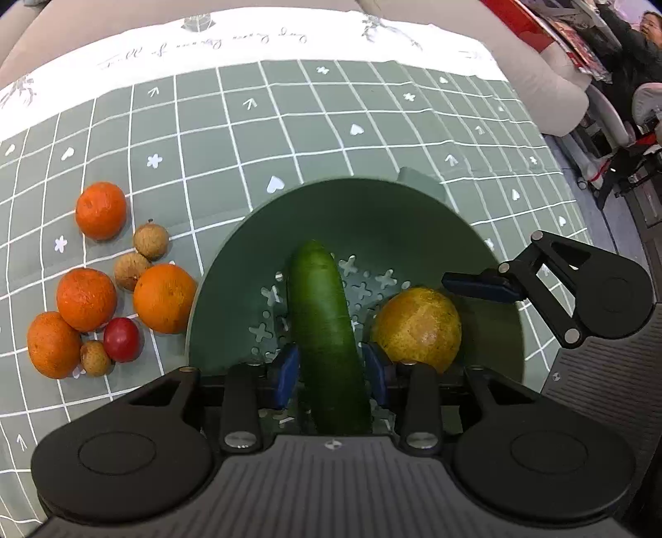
the point at (291, 416) distance to camera: 8 inches
Euclidean distance the point at (155, 368) to the point at (529, 346): 13 inches
viewer distance to the point at (529, 346): 10 inches
camera-to-point at (236, 257) distance: 6 inches
depth reading for the point at (155, 368): 7 inches
extra depth of the point at (413, 219) over the point at (550, 483): 6 inches
depth at the point at (330, 157): 10 inches
Euclidean distance the point at (291, 416) to the point at (236, 257): 5 inches
